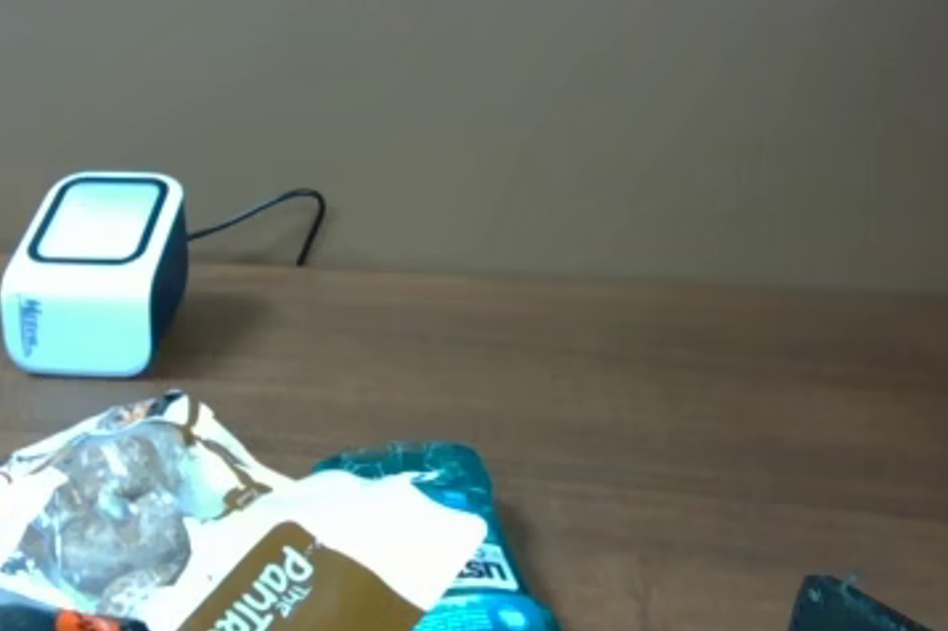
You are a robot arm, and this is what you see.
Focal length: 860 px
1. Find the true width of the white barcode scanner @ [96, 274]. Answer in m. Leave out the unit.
0.105
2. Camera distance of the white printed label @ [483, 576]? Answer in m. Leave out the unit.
0.303
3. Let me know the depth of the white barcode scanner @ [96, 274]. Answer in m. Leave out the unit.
0.484
